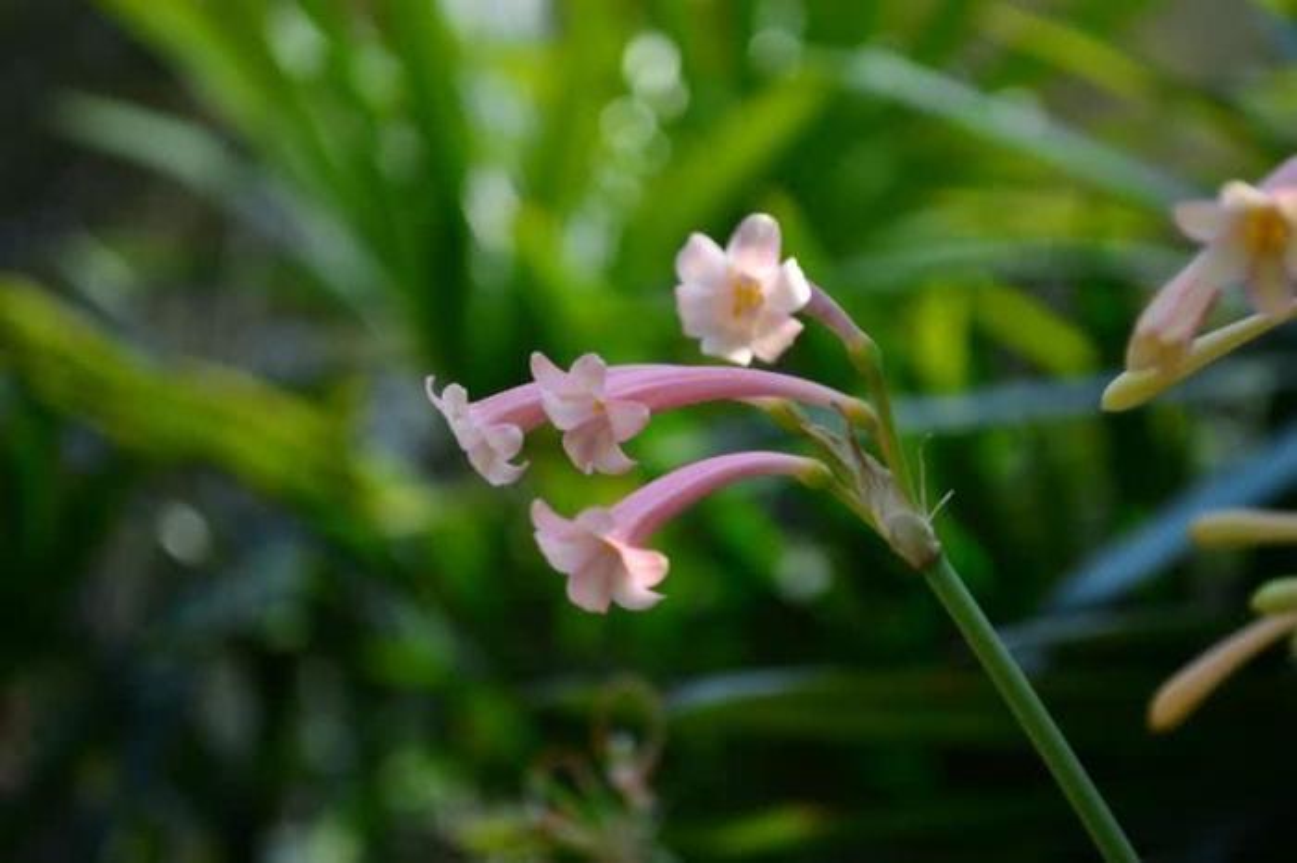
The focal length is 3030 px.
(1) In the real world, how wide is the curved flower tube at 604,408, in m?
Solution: 0.014 meters
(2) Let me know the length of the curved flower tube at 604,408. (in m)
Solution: 0.049 meters
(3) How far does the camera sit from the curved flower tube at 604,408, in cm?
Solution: 35.6 centimeters
